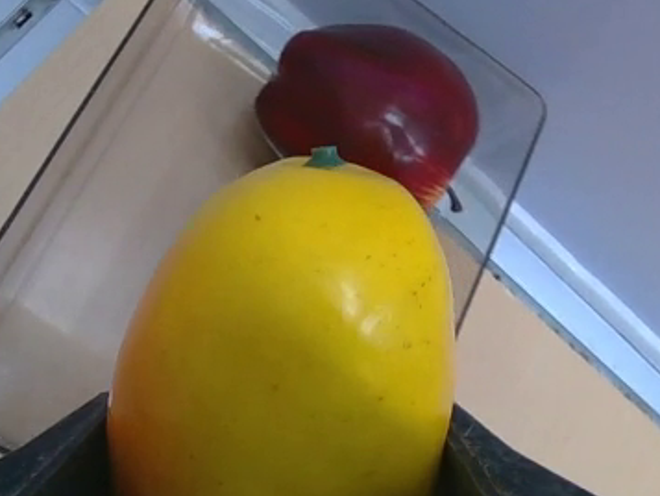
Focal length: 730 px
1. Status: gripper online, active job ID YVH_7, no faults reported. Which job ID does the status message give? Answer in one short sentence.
The active job ID is YVH_7.
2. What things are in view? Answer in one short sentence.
I can see a yellow mango-like fruit, a dark red apple-like fruit, a clear tray and the dark tips of a gripper.
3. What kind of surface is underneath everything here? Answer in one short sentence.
There is a light tan, wood-coloured surface underneath.
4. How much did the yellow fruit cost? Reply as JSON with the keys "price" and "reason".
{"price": null, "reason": "The price can't be told from the photo."}
5. Okay, point <514, 132> versus point <463, 441>: which one's closer to the camera?
point <463, 441>
6. Between the yellow fruit located at <280, 411> and the red fruit located at <372, 106>, which is nearer the lens?
yellow fruit
